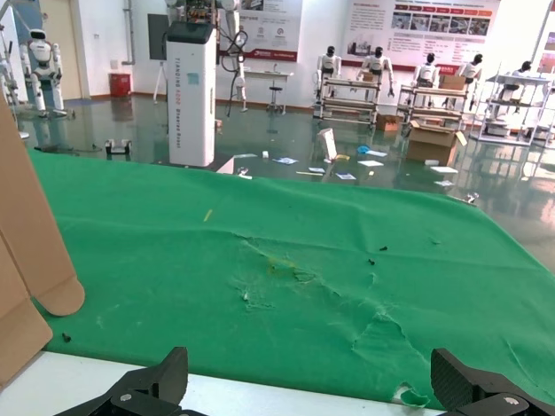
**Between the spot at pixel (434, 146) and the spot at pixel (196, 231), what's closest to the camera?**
The spot at pixel (196, 231) is nearer the lens.

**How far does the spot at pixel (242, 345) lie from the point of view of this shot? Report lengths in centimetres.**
It's about 34.2 centimeters away.

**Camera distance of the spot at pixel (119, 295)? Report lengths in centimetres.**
39.7 centimeters, roughly.

